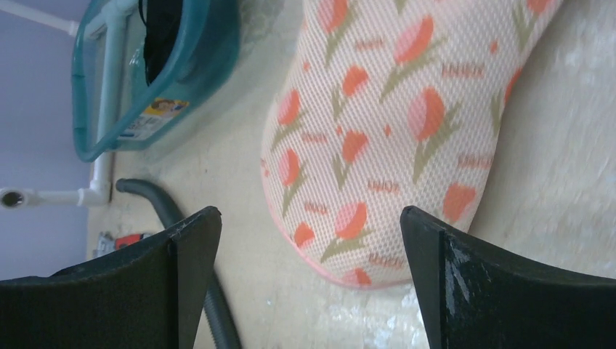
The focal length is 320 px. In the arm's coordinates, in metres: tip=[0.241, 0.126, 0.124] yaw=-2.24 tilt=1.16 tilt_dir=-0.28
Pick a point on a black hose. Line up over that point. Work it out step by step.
Black hose: pixel (137, 187)
Where the gripper would land: (373, 213)
Offset right in the picture ~ -0.416 m
Offset up in the picture ~ 0.043 m
Picture right, in the arm's axes = (cos(yaw), sin(yaw)) = (cos(-2.24), sin(-2.24)) = (-0.620, -0.784)
Picture up, in the arm's axes = (-sin(yaw), cos(yaw)) = (0.784, -0.620)
Move = offset right * picture right + offset up * picture up = -0.416 * (-0.620, -0.784) + 0.043 * (0.784, -0.620) = (0.292, 0.299) m
Target = tip + move = (0.241, 0.126) + (0.292, 0.299) = (0.533, 0.425) m
Length of the move = sqrt(0.292**2 + 0.299**2) = 0.418 m
Lined up before the move (within 0.02 m)? 0.418 >= 0.02, so no
